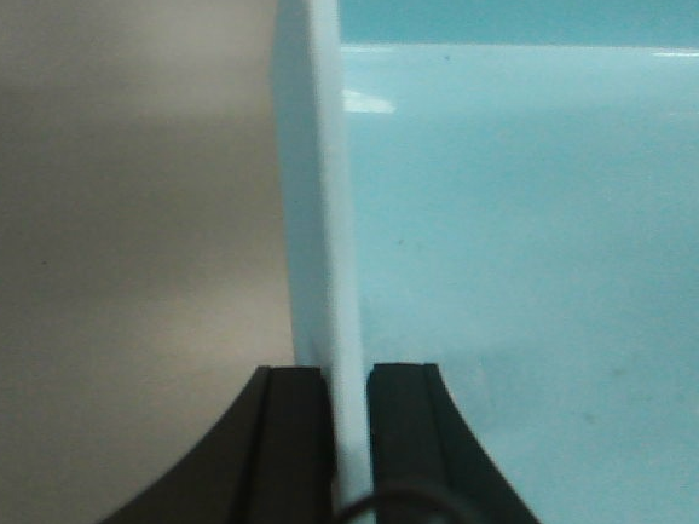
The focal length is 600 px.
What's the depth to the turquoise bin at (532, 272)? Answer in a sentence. It's roughly 19.8 cm from the lens.
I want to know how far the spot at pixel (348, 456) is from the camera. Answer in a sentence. I'd estimate 8.8 cm.
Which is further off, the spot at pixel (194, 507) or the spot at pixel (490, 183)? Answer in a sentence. I think the spot at pixel (490, 183).
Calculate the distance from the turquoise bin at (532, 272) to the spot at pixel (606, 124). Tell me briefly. Somewhere around 6.3 cm.
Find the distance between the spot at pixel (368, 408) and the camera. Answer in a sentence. It's about 9.2 cm away.
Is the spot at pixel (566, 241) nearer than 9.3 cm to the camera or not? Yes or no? no
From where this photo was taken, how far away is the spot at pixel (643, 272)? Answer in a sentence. The spot at pixel (643, 272) sits about 20.6 cm away.
